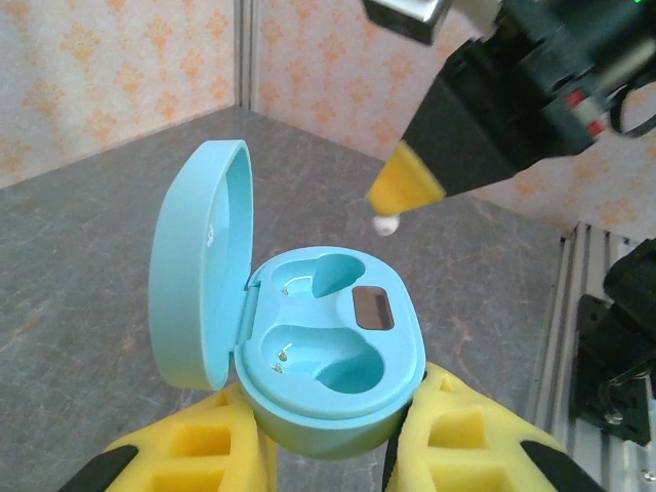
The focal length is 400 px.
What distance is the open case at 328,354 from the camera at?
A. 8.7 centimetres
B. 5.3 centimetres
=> A. 8.7 centimetres
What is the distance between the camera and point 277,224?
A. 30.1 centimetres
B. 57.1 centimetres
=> B. 57.1 centimetres
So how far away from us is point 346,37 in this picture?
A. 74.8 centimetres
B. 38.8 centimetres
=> A. 74.8 centimetres
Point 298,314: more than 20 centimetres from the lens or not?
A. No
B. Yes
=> A. No
